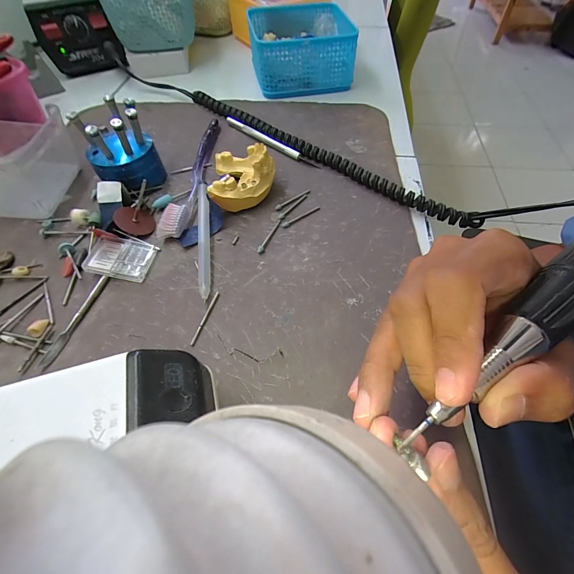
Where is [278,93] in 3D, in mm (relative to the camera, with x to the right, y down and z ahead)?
(-9, -256, 410)

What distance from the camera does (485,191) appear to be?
5.262 ft

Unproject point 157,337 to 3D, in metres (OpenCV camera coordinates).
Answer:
(-0.090, 0.036, 0.223)

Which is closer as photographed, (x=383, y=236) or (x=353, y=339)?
(x=353, y=339)

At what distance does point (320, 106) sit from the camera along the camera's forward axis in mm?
398

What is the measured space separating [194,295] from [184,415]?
0.12m

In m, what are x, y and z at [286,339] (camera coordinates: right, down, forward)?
(0.000, 0.037, 0.216)

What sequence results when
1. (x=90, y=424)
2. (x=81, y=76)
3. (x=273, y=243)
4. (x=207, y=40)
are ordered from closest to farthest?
(x=90, y=424) → (x=273, y=243) → (x=81, y=76) → (x=207, y=40)

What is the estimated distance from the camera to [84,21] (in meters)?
0.42

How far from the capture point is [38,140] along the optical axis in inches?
10.69

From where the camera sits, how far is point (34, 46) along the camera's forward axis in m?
0.46

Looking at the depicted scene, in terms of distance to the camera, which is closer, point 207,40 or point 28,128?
point 28,128

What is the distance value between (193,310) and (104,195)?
0.14 metres

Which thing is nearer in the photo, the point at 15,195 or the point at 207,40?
the point at 15,195

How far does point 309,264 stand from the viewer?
251 mm

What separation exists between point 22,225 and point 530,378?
0.39m

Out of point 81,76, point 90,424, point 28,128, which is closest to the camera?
point 90,424

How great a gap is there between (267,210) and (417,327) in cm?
20.3

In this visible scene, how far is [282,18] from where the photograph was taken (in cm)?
43.6

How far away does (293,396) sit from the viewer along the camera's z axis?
0.20 metres

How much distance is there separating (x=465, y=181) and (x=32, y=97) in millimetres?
1756

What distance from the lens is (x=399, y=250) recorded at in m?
0.26

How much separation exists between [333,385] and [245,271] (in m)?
0.11
